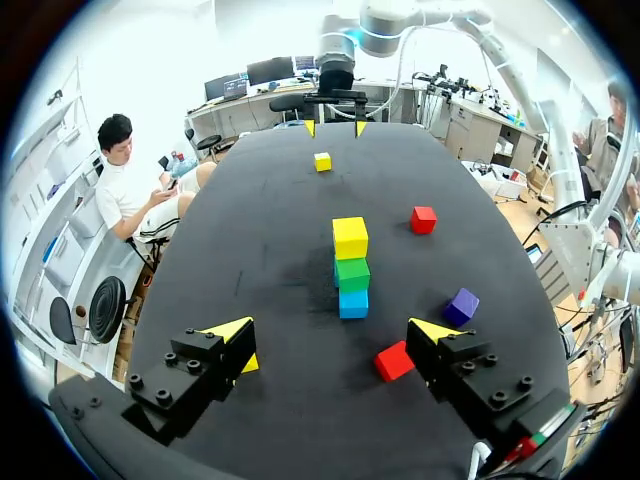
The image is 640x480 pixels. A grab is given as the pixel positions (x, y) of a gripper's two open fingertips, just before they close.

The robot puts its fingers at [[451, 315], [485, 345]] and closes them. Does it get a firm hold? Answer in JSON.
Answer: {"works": false, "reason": "finger_hits_object"}

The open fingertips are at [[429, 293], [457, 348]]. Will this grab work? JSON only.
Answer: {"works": false, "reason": "slips"}

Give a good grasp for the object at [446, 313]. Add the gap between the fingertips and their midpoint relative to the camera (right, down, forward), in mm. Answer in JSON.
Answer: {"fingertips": [[442, 286], [473, 336]], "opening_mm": 79, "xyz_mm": [158, 81, 215]}

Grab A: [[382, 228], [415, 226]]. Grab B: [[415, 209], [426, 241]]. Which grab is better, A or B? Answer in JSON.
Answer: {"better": "B", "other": "finger_hits_object"}

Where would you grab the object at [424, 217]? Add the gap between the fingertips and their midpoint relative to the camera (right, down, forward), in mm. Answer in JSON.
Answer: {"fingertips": [[409, 210], [435, 239]], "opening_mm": 70, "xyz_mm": [146, -32, 312]}

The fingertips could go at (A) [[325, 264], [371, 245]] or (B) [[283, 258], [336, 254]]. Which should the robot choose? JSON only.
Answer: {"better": "A", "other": "finger_hits_object"}

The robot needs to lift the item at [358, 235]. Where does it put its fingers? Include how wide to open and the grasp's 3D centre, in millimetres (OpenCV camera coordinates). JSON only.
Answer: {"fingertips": [[325, 268], [377, 263]], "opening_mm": 53, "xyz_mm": [22, 21, 208]}

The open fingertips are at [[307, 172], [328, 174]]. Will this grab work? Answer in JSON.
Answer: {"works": false, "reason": "misses"}

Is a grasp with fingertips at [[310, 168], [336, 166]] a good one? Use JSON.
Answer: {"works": true}

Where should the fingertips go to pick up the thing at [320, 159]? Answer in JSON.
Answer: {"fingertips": [[313, 164], [333, 166]]}

